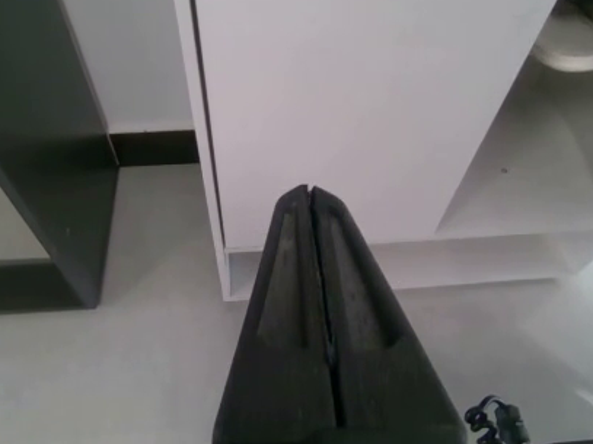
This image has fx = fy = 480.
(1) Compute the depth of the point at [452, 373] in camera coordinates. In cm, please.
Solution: about 54.9 cm
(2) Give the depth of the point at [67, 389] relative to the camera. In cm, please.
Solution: about 50.3 cm
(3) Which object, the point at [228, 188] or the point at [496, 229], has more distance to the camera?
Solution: the point at [496, 229]
